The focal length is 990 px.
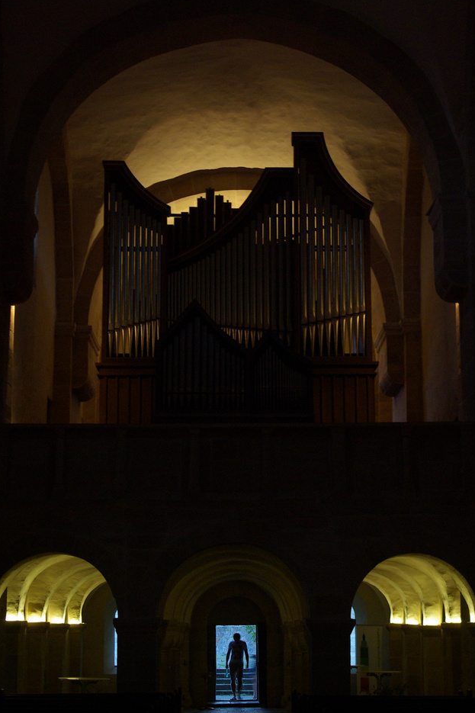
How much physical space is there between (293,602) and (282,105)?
9550 millimetres

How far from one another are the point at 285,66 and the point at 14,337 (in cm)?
702

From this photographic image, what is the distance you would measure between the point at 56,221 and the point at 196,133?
3389mm

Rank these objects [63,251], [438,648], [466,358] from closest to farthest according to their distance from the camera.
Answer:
[466,358] < [438,648] < [63,251]

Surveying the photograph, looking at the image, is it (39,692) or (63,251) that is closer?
(39,692)

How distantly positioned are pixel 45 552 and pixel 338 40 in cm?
860

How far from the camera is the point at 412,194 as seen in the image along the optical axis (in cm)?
1925

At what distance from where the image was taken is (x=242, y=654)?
21.2 m

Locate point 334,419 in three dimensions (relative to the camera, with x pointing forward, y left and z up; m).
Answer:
(16.68, -1.64, -1.07)

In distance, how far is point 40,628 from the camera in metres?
16.9

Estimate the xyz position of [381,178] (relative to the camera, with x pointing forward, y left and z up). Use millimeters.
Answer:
(19860, -2890, 3578)

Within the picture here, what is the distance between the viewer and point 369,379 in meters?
16.8

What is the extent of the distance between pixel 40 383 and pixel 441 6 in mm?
9555

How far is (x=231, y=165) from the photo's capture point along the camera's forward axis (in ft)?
71.8

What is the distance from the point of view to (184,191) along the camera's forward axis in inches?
874

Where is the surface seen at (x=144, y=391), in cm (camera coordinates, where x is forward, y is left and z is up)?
(1721, 162, -61)

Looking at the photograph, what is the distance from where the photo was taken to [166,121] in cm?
1956

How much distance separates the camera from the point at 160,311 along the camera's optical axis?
17.3m

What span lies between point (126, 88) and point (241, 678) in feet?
40.7

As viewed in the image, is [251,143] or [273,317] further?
[251,143]

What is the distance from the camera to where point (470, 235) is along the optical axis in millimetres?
13928

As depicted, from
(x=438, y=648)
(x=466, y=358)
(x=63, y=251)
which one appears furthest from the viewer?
(x=63, y=251)
